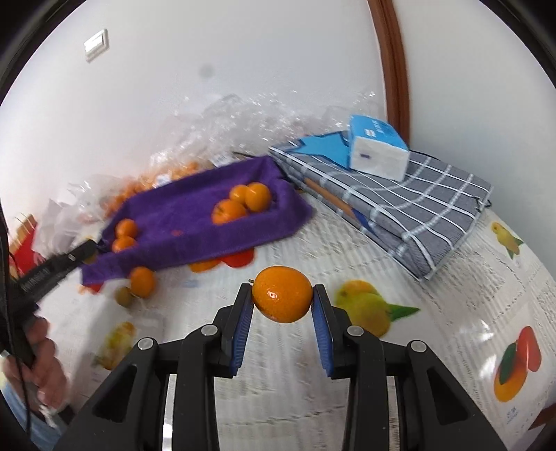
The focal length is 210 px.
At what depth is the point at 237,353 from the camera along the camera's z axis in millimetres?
70

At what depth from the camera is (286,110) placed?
0.456 m

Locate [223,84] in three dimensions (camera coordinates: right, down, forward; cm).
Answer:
(-14.6, -37.7, 42.2)

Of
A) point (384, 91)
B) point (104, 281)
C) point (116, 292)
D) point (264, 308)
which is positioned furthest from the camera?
point (384, 91)

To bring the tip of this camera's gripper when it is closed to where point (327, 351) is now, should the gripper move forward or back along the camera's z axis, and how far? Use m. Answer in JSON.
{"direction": "back", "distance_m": 0.060}

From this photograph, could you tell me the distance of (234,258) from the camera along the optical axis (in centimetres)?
23.6

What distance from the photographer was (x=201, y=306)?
0.627 feet

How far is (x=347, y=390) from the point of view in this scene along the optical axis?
0.112m

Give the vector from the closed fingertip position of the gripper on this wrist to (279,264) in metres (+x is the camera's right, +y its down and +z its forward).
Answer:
(-0.004, -0.007, 0.089)

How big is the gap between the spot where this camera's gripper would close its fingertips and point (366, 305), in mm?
80

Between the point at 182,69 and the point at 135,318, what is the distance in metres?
0.551

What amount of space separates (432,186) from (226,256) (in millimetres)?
300

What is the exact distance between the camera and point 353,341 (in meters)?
0.069

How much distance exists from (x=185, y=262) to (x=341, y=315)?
20.5 cm

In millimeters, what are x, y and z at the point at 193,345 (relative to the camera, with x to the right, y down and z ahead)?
(-32, 40, 66)

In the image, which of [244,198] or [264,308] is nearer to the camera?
[264,308]

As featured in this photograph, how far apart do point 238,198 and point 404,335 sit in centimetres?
26.0

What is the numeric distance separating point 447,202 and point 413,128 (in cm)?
40.8

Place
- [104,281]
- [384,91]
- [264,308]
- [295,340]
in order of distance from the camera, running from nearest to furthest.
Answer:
1. [264,308]
2. [295,340]
3. [104,281]
4. [384,91]

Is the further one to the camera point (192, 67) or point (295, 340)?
point (192, 67)

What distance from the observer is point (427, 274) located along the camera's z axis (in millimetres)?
154

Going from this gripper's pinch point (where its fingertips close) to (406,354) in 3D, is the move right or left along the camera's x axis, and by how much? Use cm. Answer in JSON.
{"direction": "right", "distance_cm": 4.6}

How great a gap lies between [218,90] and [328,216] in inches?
17.16

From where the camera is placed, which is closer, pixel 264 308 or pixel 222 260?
pixel 264 308

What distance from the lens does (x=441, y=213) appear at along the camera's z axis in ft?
0.663

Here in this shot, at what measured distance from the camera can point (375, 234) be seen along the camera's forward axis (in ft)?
0.678

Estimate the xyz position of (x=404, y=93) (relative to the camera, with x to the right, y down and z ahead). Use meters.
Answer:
(0.342, -0.397, 0.426)
